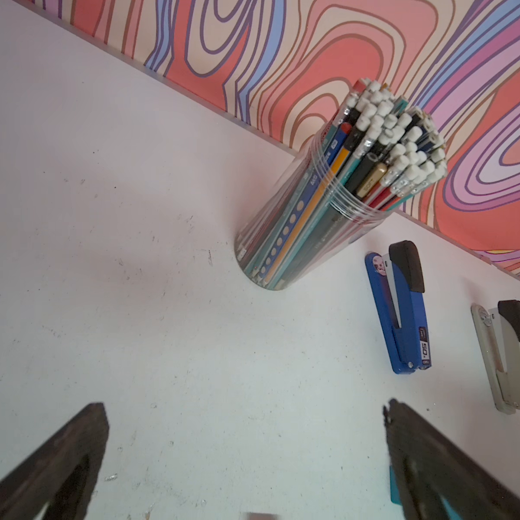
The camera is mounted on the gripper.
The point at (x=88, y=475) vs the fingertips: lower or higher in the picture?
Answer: lower
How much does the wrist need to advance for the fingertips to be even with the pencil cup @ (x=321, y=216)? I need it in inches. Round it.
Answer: 6 inches
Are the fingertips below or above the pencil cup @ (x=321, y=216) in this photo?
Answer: below
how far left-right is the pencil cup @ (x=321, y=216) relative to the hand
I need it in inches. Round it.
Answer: 2 inches right
